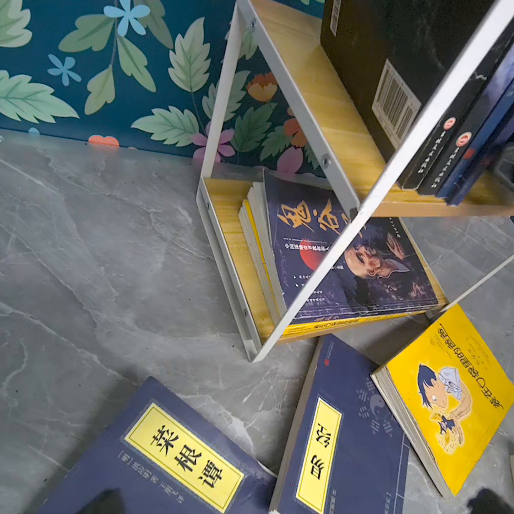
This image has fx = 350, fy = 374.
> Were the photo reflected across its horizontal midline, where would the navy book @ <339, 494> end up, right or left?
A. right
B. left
A. right
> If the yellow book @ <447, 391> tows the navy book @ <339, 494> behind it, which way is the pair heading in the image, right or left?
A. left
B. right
B. right
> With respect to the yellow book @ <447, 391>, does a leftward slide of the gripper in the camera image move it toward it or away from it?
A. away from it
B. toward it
A. away from it
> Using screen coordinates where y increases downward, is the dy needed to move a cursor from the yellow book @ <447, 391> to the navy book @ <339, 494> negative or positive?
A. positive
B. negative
A. positive
